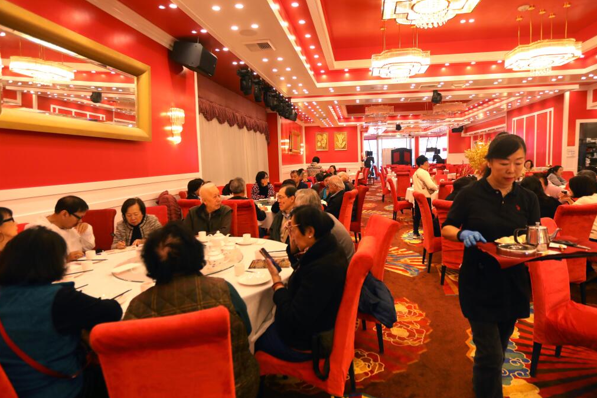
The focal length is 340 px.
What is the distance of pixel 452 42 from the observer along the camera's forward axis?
8043 millimetres

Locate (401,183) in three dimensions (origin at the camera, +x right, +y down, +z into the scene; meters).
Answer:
(2.55, -0.37, 8.36)

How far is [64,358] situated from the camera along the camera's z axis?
136 cm

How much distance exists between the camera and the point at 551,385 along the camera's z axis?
7.13 feet

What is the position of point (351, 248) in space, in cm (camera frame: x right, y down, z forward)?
(36, 33, 232)

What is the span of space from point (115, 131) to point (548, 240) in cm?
451

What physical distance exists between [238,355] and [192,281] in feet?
1.25

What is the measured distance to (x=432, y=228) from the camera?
401 cm

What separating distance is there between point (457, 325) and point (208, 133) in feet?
23.1

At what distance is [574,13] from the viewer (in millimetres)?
6449

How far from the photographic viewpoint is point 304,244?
5.91ft

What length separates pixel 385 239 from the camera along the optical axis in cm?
242

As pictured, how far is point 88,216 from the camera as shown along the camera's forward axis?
3.70 meters

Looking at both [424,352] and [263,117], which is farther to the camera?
[263,117]

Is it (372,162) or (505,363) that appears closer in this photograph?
(505,363)

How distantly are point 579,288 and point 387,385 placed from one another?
259 cm

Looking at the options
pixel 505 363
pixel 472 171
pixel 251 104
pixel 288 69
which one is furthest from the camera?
pixel 251 104

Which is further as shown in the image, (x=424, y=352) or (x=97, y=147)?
(x=97, y=147)

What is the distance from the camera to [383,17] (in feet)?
15.5

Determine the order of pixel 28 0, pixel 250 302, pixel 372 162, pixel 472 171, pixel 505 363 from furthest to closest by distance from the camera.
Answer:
1. pixel 372 162
2. pixel 472 171
3. pixel 28 0
4. pixel 505 363
5. pixel 250 302

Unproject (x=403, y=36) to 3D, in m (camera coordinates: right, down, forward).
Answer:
(2.37, -3.63, 7.59)

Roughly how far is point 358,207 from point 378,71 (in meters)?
2.91

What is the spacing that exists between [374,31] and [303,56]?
5.82 ft
